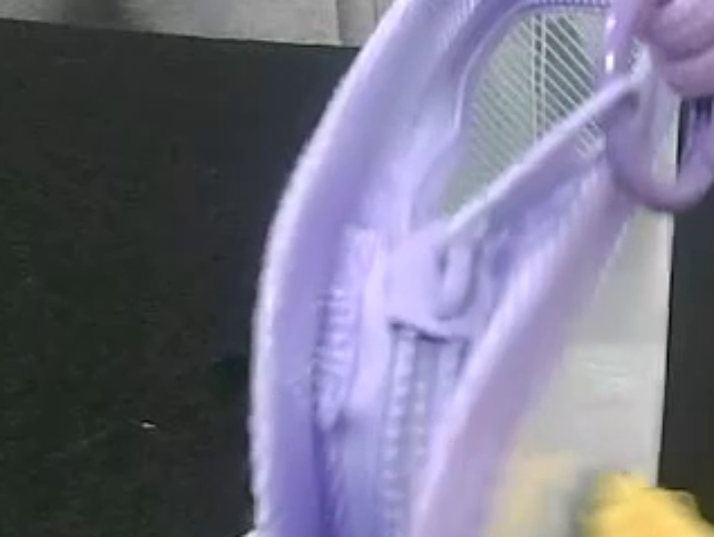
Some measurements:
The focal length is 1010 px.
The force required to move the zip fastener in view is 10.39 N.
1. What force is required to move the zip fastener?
The force required to move the zip fastener is 10.39 N.
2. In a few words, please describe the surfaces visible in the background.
Black and pale grey surfaces.
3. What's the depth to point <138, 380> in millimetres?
302
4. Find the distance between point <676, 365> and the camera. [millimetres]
324
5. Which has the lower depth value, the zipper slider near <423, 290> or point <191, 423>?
zipper slider near <423, 290>
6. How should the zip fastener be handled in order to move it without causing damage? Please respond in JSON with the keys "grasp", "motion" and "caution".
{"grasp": "Hold the pull tab or the ring attached to it, and steady the surrounding material.", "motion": "Pull smoothly along the line of the teeth.", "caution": "Do not force the zip if it catches, and keep loose material clear of the teeth."}
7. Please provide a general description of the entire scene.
A purple item with a zip fastener and an attached ring fills much of the view, and the image is somewhat blurred. Black and pale areas lie behind it, and a bright yellow shape is partly visible at the lower right.
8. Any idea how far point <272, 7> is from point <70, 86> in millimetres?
249
